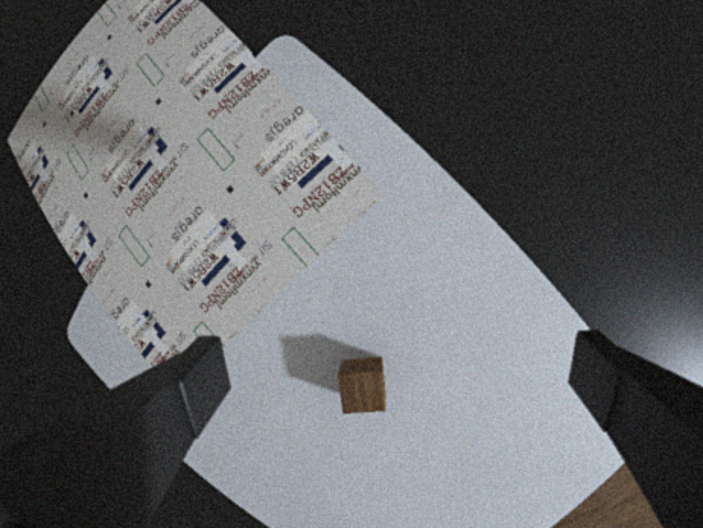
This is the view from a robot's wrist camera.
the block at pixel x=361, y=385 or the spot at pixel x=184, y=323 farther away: the spot at pixel x=184, y=323
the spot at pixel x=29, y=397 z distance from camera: 289 millimeters
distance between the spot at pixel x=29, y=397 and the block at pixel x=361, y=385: 349 millimeters
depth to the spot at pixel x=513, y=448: 247 millimeters
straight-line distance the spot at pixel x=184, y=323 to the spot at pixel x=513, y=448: 255 millimeters
